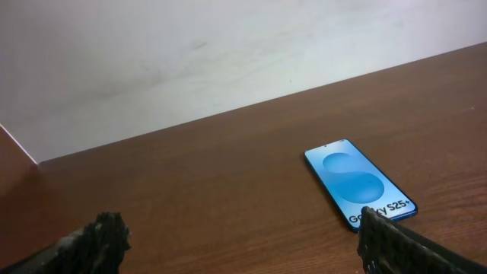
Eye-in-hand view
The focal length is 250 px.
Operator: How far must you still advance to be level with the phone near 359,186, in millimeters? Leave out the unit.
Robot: 178
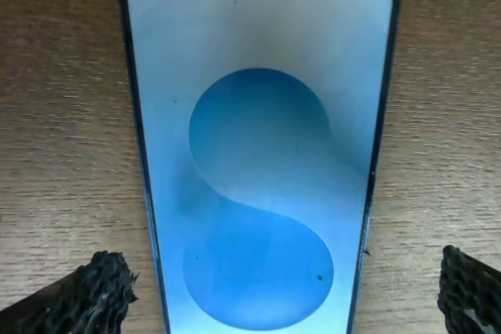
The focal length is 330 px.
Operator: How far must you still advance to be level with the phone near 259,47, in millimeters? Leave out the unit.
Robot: 29
